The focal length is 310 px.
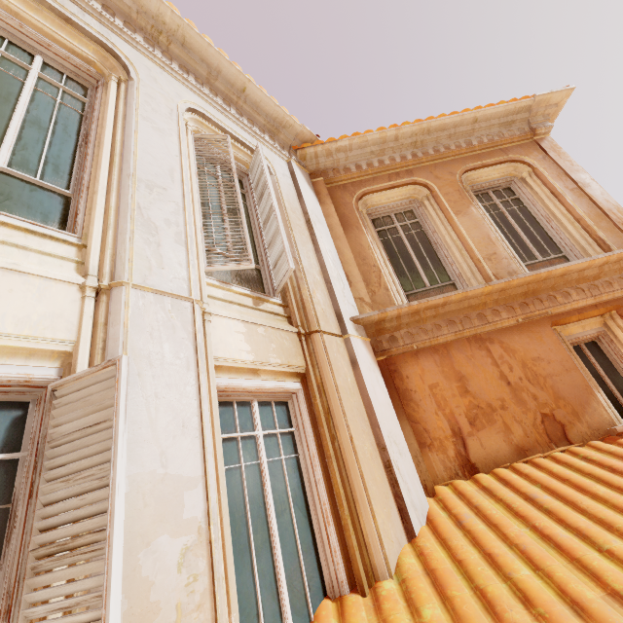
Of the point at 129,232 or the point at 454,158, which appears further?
the point at 454,158

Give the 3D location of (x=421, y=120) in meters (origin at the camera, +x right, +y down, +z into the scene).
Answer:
(2.25, -3.94, 6.41)

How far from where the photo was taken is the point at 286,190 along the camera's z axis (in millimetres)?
5434

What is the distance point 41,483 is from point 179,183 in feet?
9.54

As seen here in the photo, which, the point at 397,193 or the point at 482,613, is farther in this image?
the point at 397,193

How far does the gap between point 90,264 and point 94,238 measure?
0.88 ft

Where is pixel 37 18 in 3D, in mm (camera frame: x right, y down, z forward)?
(-2940, -3149, 3342)

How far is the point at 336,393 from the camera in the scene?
3.56 m

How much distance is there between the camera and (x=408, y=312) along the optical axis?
4703mm

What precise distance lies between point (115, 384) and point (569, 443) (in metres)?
5.30

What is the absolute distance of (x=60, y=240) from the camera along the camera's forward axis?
2420 millimetres

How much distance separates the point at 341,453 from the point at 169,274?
8.04ft

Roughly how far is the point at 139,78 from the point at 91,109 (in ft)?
2.41

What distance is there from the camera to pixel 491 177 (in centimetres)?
666

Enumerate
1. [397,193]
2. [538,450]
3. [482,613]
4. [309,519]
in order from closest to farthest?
[482,613], [309,519], [538,450], [397,193]

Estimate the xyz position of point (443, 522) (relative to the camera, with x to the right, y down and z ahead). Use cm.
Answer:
(140, 224, 331)

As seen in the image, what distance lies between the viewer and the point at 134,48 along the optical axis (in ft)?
13.6

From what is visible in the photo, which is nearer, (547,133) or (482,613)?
(482,613)

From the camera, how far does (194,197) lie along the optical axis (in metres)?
3.70

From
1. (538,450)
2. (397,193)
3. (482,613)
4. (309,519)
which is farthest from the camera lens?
(397,193)

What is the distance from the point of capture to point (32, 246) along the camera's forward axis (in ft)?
7.31

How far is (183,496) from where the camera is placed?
1930 millimetres

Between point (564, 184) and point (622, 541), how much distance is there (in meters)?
6.17
